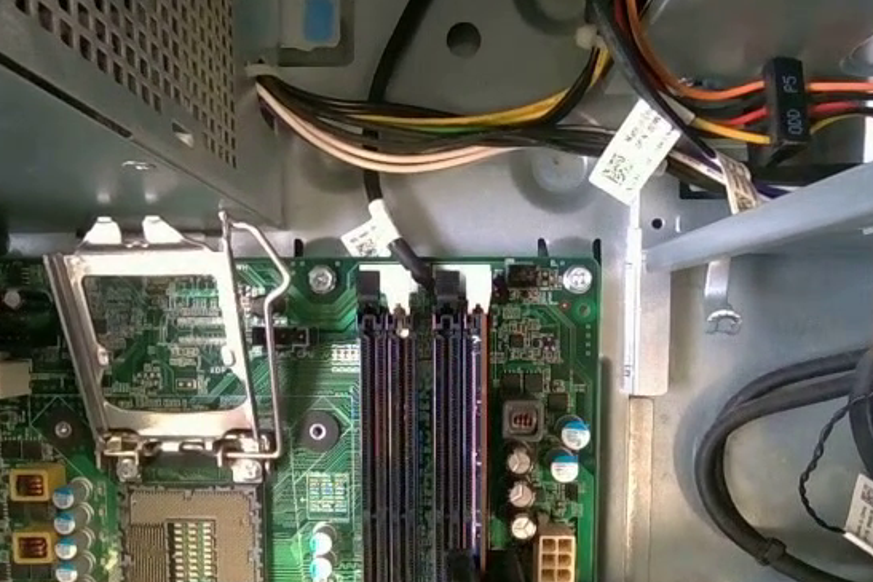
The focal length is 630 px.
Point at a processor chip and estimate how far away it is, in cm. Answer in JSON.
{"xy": [193, 562], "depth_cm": 18.3}
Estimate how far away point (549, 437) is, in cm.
17.7
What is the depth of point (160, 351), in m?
0.18
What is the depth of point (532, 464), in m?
0.17
